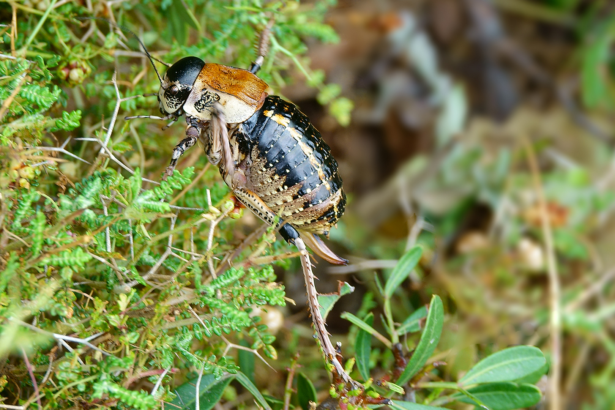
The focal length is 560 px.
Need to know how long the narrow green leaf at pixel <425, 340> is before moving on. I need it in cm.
about 2.4 cm
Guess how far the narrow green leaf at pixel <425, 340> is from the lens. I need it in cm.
about 14.2 cm
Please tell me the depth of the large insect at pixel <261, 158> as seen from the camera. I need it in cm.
about 14.8 cm
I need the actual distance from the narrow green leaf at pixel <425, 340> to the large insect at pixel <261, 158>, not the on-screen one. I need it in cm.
about 6.4 cm
